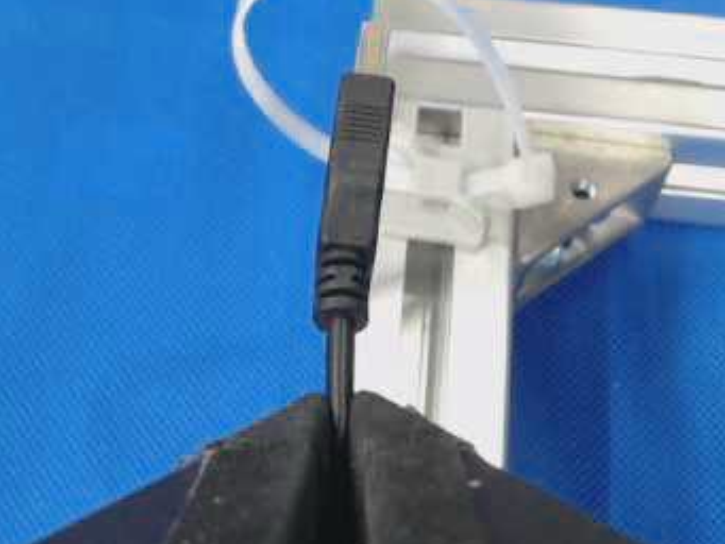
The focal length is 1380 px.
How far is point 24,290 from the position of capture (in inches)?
10.33

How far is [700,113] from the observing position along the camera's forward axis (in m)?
0.257

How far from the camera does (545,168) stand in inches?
9.22

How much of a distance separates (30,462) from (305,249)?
0.220ft

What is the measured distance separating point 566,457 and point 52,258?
0.344 feet

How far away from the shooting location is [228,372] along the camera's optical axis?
255mm

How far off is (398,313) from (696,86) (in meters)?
0.076

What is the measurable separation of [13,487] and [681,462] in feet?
0.392

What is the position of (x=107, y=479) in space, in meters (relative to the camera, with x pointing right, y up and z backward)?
(-0.045, -0.037, -0.241)

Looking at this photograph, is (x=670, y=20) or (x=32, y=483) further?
(x=670, y=20)

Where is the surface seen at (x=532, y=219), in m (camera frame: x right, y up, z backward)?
(0.030, 0.009, -0.247)

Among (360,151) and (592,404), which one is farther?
(592,404)

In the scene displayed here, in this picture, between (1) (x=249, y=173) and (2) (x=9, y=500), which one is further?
(1) (x=249, y=173)

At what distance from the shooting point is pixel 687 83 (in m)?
0.262

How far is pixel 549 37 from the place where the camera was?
0.266 metres

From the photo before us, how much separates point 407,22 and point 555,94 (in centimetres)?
3.3

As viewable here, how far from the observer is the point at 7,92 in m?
0.289

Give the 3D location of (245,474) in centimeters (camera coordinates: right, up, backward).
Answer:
(-1.0, -1.8, -11.8)

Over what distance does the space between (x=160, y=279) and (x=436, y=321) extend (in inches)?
2.39

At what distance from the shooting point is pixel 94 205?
0.899 feet

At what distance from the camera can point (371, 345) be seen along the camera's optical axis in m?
0.227

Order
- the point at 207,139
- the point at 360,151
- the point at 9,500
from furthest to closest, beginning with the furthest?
the point at 207,139, the point at 9,500, the point at 360,151

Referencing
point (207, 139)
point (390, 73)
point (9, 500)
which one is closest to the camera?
point (9, 500)
